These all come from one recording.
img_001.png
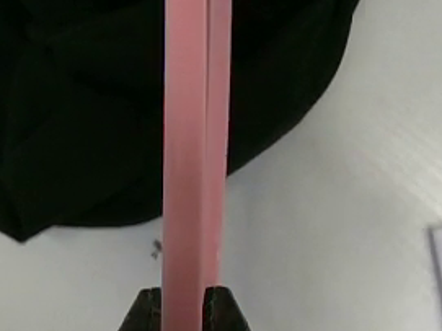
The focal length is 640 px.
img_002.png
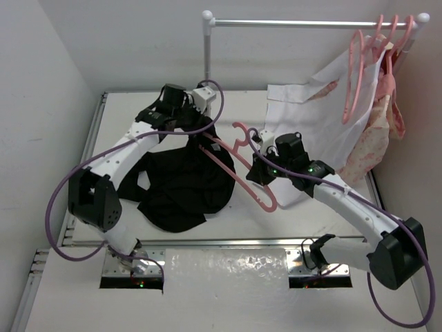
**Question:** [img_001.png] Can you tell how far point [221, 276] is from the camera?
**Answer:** 309 mm

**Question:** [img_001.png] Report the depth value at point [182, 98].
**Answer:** 105 mm

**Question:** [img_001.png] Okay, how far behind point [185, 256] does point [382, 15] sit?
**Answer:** 197 mm

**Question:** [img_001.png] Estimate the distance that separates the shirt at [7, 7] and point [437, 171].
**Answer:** 210 mm

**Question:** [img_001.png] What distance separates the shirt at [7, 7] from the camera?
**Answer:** 299 mm

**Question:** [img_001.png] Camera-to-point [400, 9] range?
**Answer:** 300 mm

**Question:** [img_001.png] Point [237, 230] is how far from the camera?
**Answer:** 309 mm

